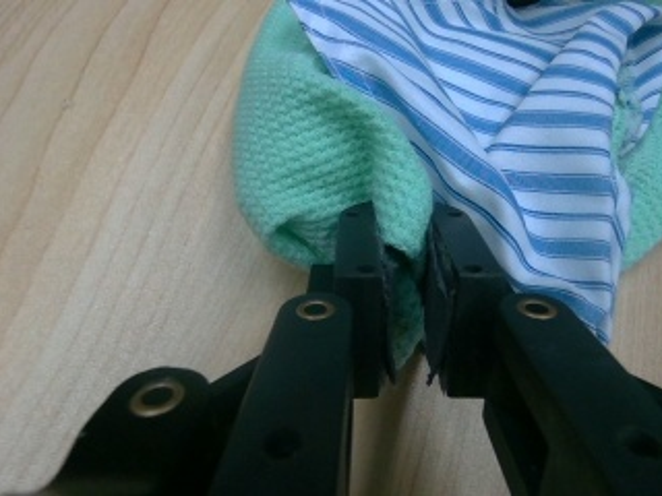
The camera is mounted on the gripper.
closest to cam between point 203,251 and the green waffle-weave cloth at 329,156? the green waffle-weave cloth at 329,156
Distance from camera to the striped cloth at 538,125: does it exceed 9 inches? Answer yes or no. no
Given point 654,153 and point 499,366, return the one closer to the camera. point 499,366
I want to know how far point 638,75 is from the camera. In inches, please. 4.9 inches
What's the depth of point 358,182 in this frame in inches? 3.7 inches
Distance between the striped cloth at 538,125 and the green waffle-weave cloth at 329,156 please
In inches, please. 2.1 inches
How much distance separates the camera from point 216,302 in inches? 4.5 inches
